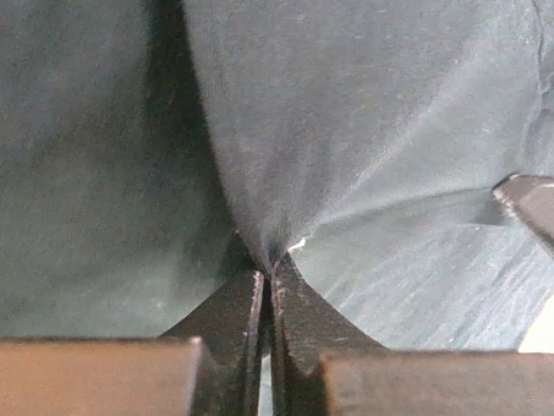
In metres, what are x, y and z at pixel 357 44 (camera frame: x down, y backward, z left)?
(-0.055, -0.160, -0.027)

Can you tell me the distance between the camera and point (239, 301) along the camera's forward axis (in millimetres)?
97

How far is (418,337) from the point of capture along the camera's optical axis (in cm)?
32.9

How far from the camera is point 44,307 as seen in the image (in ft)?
0.429

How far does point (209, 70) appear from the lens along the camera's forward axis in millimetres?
125

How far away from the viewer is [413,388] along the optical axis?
3.2 cm

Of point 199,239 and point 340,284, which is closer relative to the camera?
point 199,239

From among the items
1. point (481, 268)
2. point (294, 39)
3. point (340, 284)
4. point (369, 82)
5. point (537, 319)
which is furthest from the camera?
point (537, 319)

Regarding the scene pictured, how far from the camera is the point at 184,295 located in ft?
0.532

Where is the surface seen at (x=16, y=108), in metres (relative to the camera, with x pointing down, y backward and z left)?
(-0.021, -0.100, 0.056)

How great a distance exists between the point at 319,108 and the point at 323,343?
100 mm

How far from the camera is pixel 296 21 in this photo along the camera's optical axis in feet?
0.455

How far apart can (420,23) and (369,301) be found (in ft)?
0.462

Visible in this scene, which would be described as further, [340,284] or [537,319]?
[537,319]

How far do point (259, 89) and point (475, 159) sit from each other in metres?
0.155

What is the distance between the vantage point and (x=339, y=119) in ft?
0.548

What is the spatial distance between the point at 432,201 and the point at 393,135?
0.070 m
